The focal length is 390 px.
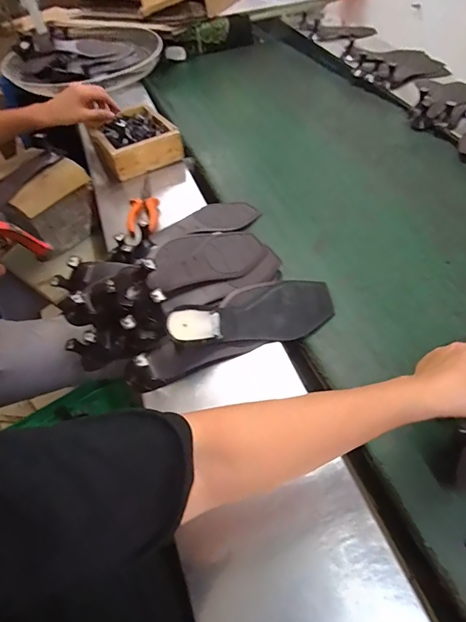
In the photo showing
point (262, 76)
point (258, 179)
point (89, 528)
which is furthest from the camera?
point (262, 76)

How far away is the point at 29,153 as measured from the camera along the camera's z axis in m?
0.861

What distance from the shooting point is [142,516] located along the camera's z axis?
0.856ft

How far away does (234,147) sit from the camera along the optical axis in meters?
0.921

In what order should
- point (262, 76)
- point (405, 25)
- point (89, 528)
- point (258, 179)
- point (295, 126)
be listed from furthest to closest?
point (405, 25), point (262, 76), point (295, 126), point (258, 179), point (89, 528)

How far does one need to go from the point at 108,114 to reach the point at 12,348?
0.531 meters

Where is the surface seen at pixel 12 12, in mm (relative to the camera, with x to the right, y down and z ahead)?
(-811, -1102, 1491)

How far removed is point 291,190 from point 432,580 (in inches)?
26.18

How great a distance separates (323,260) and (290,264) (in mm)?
60

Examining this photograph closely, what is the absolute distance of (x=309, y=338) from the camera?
1.818 feet

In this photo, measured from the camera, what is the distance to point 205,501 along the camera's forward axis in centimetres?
31.4

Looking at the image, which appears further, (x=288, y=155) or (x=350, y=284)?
(x=288, y=155)

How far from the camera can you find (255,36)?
1.533 m

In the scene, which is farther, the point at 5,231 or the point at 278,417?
the point at 5,231

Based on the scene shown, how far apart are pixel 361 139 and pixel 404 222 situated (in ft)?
0.982

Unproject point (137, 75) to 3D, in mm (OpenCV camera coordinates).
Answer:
(-262, -652, 1094)

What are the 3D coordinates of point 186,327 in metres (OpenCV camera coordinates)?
(-0.057, 0.020, 0.489)

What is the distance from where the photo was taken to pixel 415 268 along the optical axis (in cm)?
62.5

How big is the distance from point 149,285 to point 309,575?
1.197 ft

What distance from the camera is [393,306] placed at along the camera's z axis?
1.907 ft

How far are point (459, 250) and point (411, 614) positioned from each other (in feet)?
1.762

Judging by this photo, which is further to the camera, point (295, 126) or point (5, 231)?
point (295, 126)

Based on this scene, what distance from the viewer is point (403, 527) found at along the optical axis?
0.396 metres
